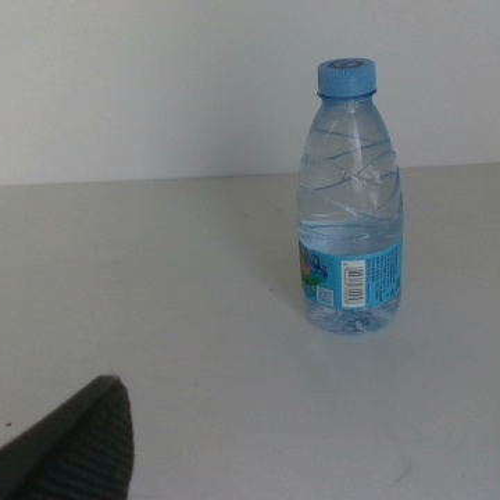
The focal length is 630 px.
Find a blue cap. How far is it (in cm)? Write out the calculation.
Pixel: (346, 75)
Edges: (318, 78), (375, 78)
Size in pixels = 375 - 318 = 57 px
Actual size ≈ 3.0 cm
Distance from the camera = focal length · actual size / size in pixels = 630 · 3.0 / 57 = 33.2 cm
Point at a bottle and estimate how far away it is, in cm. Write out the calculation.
Pixel: (349, 175)
Edges: (297, 196), (400, 196)
Size in pixels = 400 - 297 = 103 px
Actual size ≈ 6.1 cm
Distance from the camera = focal length · actual size / size in pixels = 630 · 6.1 / 103 = 37.3 cm
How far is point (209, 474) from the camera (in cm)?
31.4
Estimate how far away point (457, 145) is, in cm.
62.6
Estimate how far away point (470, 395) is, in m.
0.35
